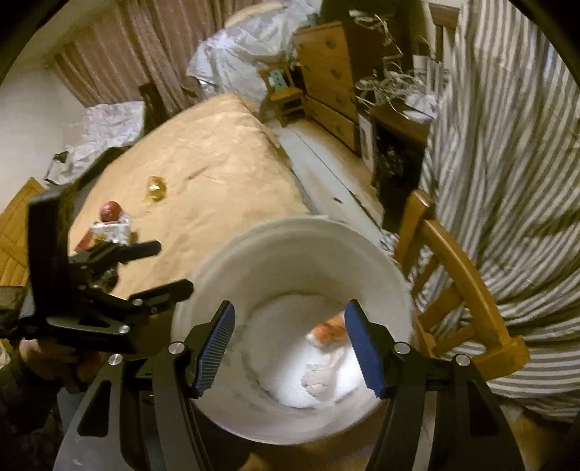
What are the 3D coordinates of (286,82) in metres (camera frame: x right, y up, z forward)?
(-0.025, 1.473, 1.606)

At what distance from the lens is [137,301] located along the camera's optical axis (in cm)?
12.6

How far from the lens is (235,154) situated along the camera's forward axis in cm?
47.2

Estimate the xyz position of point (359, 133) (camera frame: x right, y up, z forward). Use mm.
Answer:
(387, 624, 1076)

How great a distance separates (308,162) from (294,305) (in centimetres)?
111.4

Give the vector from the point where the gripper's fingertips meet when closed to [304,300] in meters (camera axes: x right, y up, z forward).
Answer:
(0.026, -0.060, 0.261)

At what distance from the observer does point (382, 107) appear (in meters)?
0.704

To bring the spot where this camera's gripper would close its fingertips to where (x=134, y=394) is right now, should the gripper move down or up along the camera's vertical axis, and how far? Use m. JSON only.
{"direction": "down", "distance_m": 0.017}

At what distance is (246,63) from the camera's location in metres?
1.384

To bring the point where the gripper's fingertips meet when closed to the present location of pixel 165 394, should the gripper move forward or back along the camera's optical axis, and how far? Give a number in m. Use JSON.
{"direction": "back", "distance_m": 0.080}

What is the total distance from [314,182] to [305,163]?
21.1cm

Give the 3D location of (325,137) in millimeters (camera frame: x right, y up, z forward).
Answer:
(261, 784, 1450)

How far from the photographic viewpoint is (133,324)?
10.9 centimetres

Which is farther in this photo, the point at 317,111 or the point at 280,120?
the point at 280,120

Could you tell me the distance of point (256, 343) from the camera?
0.346m

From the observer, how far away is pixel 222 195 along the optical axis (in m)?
0.386

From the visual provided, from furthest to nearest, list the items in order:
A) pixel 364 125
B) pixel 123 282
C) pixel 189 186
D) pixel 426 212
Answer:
pixel 364 125 → pixel 189 186 → pixel 123 282 → pixel 426 212

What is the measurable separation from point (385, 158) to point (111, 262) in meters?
0.930

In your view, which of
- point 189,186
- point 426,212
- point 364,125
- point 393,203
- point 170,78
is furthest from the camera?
point 170,78

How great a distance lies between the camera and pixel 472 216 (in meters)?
0.389

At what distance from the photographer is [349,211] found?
1.000 metres

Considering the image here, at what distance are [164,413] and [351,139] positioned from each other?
1350 mm

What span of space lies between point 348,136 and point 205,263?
1.217 meters

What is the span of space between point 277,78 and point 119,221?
1.862 meters

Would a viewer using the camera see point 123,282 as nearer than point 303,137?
Yes

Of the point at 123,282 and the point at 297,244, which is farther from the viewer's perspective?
the point at 123,282

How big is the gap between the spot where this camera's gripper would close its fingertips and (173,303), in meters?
0.090
